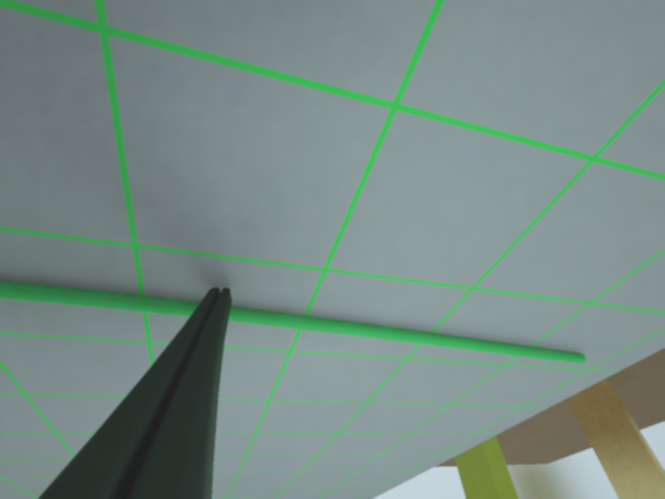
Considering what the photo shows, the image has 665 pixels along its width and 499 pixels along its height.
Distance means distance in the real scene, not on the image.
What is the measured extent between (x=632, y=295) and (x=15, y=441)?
0.286m

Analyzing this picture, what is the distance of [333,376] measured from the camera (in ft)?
0.510

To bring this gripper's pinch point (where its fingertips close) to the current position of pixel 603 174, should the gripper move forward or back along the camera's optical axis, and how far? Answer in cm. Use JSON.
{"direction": "back", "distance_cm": 1.8}

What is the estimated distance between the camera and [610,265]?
11.1cm

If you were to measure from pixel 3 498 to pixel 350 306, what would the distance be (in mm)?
341

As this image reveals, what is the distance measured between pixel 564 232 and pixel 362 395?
0.119m

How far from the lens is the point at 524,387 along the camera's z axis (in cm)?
18.4

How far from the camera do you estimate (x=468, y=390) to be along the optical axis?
181mm

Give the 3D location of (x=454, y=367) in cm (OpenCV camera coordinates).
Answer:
(5.4, 5.3, 15.9)

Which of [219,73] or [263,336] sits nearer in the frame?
[219,73]

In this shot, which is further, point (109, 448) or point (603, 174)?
point (603, 174)

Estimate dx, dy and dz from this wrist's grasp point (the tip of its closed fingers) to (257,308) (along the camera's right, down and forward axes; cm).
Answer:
(0.8, 0.6, 1.0)

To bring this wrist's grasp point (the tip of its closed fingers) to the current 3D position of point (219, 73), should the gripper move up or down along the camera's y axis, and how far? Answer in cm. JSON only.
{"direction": "up", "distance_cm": 4.2}

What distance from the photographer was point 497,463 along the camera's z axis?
202.3 centimetres

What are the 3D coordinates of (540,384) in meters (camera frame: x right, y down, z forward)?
(0.107, 0.069, 0.183)

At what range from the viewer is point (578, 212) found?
0.304 ft

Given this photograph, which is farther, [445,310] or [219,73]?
[445,310]

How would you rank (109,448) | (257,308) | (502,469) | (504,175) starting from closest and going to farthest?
(109,448), (504,175), (257,308), (502,469)

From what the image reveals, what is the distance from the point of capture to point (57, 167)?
71 millimetres

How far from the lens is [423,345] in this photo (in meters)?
0.141

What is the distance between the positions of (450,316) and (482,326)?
0.68 inches

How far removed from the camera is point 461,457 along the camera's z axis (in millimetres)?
2222

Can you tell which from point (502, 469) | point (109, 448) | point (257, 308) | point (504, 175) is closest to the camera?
point (109, 448)

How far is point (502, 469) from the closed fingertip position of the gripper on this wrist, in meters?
2.473

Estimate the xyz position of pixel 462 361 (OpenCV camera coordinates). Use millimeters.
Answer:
(57, 49, 155)

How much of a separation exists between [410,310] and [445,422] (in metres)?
0.136

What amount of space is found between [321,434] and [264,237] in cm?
17.0
